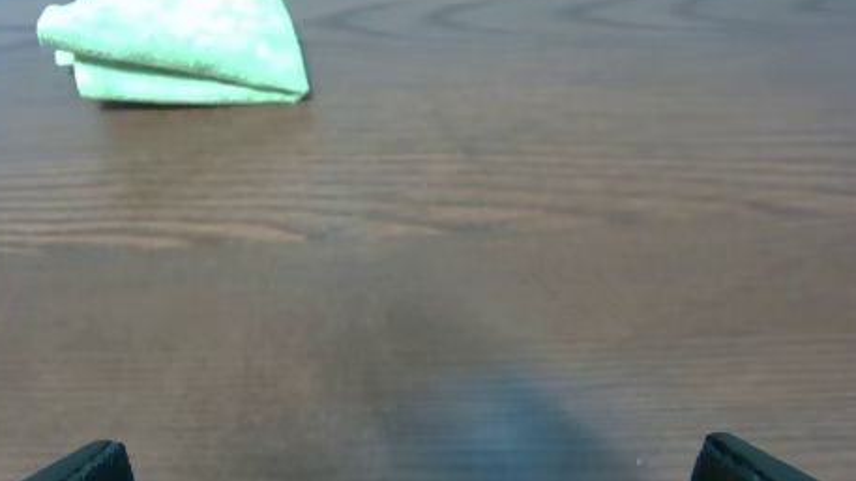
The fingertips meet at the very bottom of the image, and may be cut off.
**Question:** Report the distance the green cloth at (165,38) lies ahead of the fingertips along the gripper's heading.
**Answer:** 32.4 cm.

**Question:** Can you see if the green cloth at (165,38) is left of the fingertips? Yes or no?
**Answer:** yes

